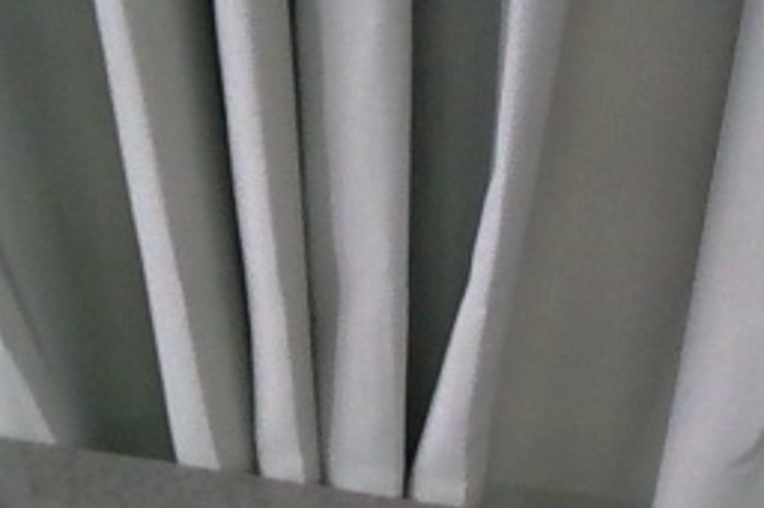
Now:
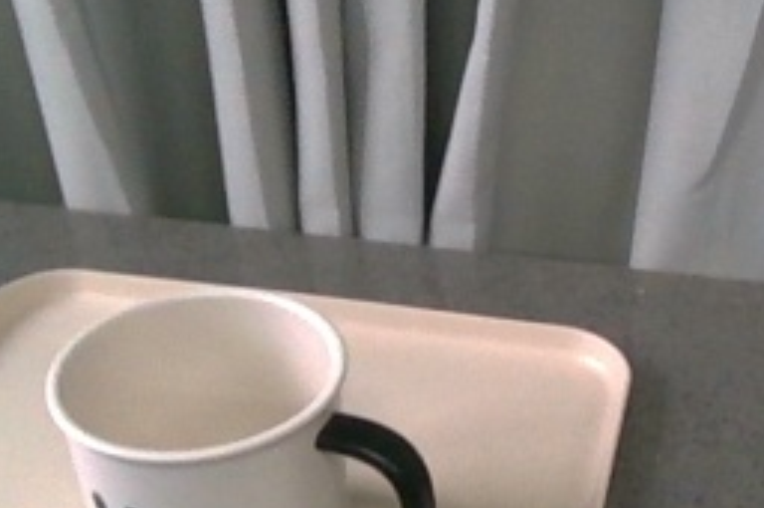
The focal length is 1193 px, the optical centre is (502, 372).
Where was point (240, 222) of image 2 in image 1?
[186, 460]
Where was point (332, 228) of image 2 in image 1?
[295, 474]
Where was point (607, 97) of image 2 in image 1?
[629, 344]
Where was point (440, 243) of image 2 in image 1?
[424, 497]
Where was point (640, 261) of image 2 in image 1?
out of view
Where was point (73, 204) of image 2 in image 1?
out of view
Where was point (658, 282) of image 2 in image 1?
out of view
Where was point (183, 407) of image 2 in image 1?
out of view
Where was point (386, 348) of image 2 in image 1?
out of view
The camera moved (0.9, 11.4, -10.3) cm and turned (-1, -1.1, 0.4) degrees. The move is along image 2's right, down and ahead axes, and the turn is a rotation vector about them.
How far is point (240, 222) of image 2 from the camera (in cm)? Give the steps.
Same point in image 1: (186, 460)
Lens distortion: small
Without the rotation = (186, 460) rotated by (1, 1.1, -0.4) degrees = (211, 441)
Parallax in y = 441 − 222 = 219 px
Pixels from centre = 441 − 372 = 69 px
Depth = (focal length × move down − pixels from centre × move ahead) ÷ parallax = (1193 × 11.4 − 69 × (-10.3)) ÷ 219 = (13600.2 − (-710.7)) ÷ 219 = 14310.9 ÷ 219 = 65.3 cm
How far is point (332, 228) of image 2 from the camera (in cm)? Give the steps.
Same point in image 1: (295, 474)
Lens distortion: small
Without the rotation = (295, 474) rotated by (1, 1.1, -0.4) degrees = (319, 454)
Parallax in y = 454 − 228 = 226 px
Pixels from centre = 454 − 372 = 82 px
Depth = (focal length × move down − pixels from centre × move ahead) ÷ parallax = (1193 × 11.4 − 82 × (-10.3)) ÷ 226 = (13600.2 − (-844.6)) ÷ 226 = 14444.8 ÷ 226 = 63.9 cm
